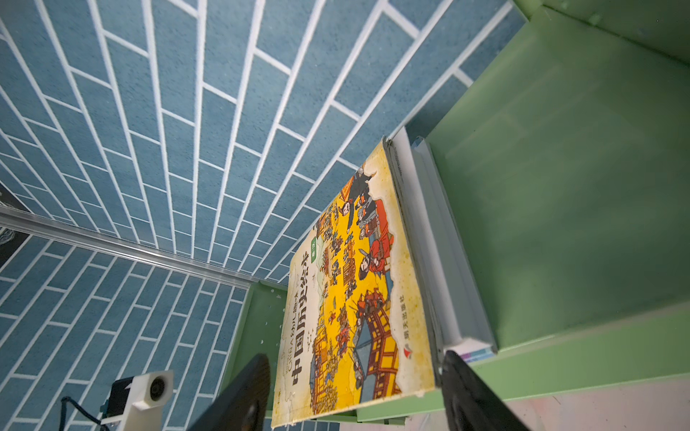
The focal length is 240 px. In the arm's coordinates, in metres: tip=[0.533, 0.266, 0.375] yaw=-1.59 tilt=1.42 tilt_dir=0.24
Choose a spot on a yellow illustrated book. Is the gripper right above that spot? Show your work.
Yellow illustrated book: pixel (354, 298)
Where the gripper would land: (429, 381)
Gap right in the picture ≈ -0.058 m
Gap up in the picture ≈ 0.067 m
Picture right, in the arm's axes = (cos(yaw), sin(yaw)) = (cos(-1.59), sin(-1.59)) = (-0.019, -1.000)
Picture up, in the arm's axes = (-sin(yaw), cos(yaw)) = (1.000, -0.019)
Move = gap right * picture right + gap up * picture up = -0.058 * (-0.019, -1.000) + 0.067 * (1.000, -0.019) = (0.068, 0.057) m
New position = tip + move = (0.533, 0.266) + (0.068, 0.057) = (0.601, 0.323) m
Distance to move = sqrt(0.068^2 + 0.057^2) = 0.089 m
Lined up (within 0.02 m)? 0.089 >= 0.02, so no
